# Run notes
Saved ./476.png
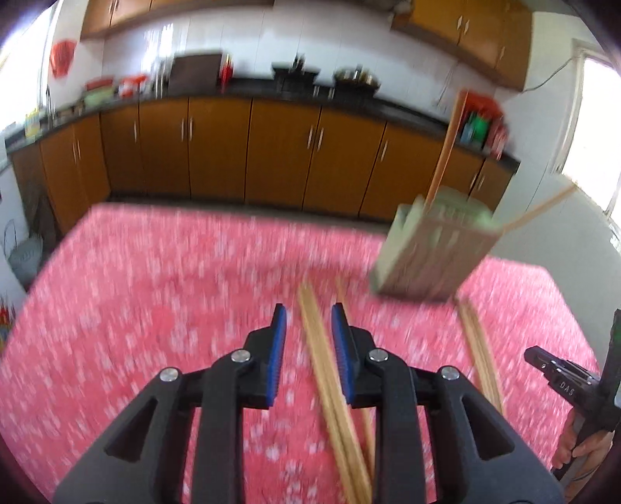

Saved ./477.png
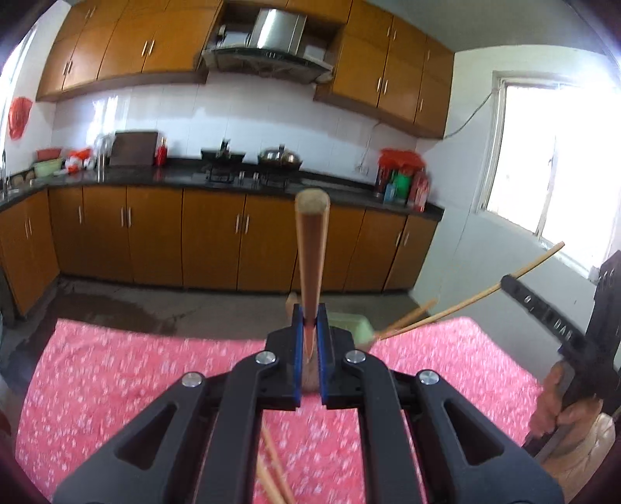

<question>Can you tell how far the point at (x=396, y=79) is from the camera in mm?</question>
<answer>1411</answer>
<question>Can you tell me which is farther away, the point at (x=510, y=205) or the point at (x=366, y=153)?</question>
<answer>point at (x=366, y=153)</answer>
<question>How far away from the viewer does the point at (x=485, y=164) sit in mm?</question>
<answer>1380</answer>
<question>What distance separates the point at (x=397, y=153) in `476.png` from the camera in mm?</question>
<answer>1297</answer>
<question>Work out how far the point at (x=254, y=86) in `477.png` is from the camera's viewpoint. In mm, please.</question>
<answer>1514</answer>
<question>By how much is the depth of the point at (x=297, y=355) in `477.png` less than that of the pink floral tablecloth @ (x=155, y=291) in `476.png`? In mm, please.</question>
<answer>163</answer>
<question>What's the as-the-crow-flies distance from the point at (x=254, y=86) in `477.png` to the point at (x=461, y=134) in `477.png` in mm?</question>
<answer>1757</answer>
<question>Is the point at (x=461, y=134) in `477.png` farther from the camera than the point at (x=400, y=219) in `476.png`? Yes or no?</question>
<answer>Yes.</answer>
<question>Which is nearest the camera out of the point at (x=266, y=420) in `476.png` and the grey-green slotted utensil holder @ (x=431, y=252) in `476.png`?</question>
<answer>point at (x=266, y=420) in `476.png`</answer>
